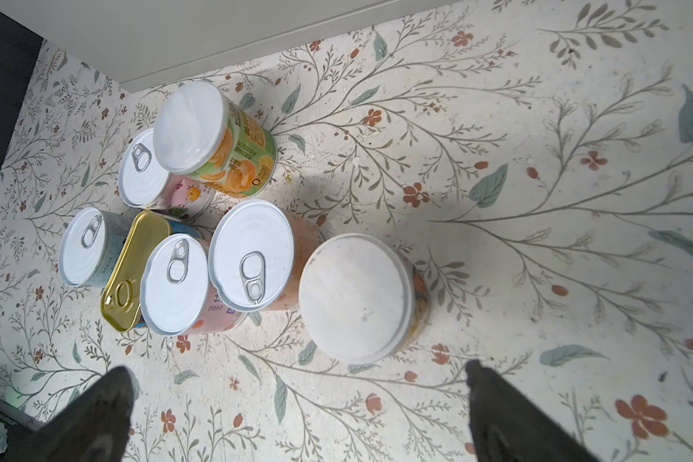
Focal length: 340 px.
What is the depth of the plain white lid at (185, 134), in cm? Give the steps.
True size ≈ 7.3 cm
Endpoints: (168, 170), (211, 84)
Size in pixels = sqrt((211 - 168)^2 + (170 - 84)^2) = 96 px
Depth = focal length * true size / size in pixels = 340 * 7.3 / 96 = 25.9 cm
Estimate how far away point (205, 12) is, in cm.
32.8
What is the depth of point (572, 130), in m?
0.224
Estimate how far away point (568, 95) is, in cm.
23.1
